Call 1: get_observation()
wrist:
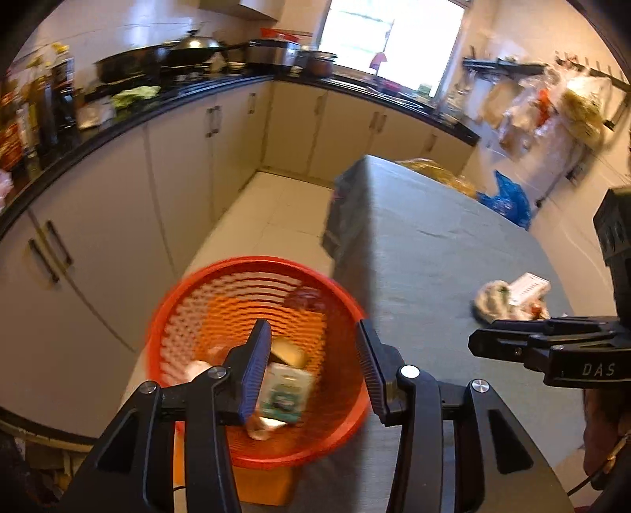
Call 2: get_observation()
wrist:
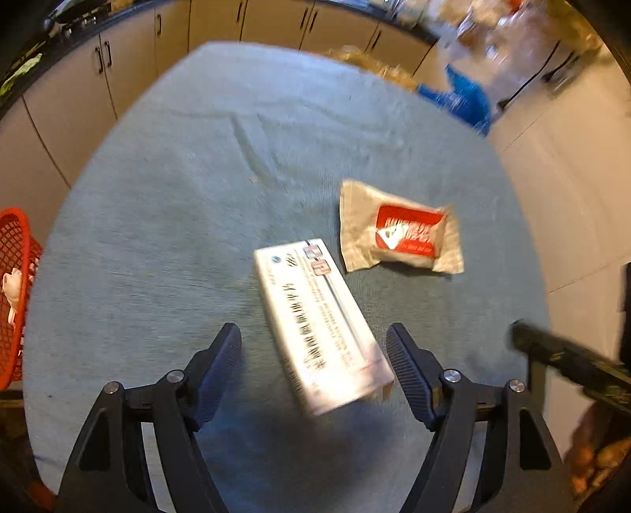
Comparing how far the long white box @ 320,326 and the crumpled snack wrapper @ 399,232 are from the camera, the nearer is the long white box.
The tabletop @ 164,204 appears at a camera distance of 6.4 in.
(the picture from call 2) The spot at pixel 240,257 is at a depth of 6.6 in.
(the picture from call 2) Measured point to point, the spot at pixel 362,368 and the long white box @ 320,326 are 1.3 in apart.
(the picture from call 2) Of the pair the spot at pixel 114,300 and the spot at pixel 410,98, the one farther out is the spot at pixel 410,98.
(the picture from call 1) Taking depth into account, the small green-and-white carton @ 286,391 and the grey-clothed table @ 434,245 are 12.3 in apart.
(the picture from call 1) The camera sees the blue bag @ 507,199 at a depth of 31.5 in.
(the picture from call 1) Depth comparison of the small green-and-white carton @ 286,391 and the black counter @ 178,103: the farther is the black counter.
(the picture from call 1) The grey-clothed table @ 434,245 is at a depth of 14.3 in.
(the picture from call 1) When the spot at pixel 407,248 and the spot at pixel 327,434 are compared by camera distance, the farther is the spot at pixel 407,248.
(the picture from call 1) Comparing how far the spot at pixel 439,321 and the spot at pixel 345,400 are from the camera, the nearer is the spot at pixel 345,400.
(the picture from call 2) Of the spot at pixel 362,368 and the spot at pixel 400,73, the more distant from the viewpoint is the spot at pixel 400,73.
